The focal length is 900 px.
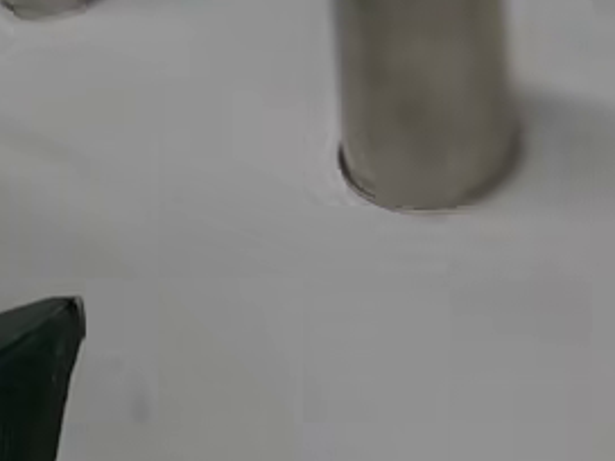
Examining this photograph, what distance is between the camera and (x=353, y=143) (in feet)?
0.92

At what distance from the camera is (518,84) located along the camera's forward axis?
0.30m

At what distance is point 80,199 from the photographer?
0.978ft

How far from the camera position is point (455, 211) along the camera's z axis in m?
0.27

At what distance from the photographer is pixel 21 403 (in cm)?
8.2

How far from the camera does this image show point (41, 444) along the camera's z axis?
0.09 meters

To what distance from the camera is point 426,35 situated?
0.804 ft
